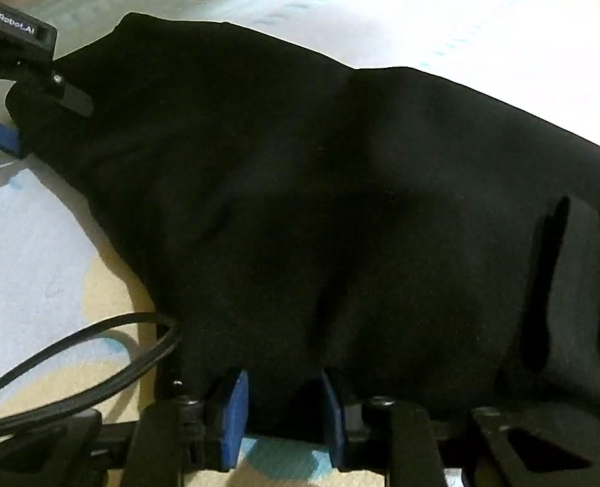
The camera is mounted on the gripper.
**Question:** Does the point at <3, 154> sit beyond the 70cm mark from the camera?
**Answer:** No

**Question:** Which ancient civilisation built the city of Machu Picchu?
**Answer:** Machu Picchu was built by the Inca civilisation.

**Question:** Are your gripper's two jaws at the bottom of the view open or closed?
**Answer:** They are open, with a gap between them.

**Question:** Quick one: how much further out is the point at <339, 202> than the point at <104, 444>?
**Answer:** 12.3cm

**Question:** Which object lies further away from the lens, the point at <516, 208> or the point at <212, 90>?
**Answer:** The point at <212, 90>

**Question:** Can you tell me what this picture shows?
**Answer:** A piece of black fabric lies on a light, patterned surface, with black gripper parts with blue fingertips along the bottom edge, a black cable at the left and part of another robotic device in the top left corner.

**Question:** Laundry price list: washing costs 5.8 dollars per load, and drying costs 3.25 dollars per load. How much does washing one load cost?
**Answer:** Washing one load costs 5.8 dollars.

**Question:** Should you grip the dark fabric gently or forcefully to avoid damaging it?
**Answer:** Gently

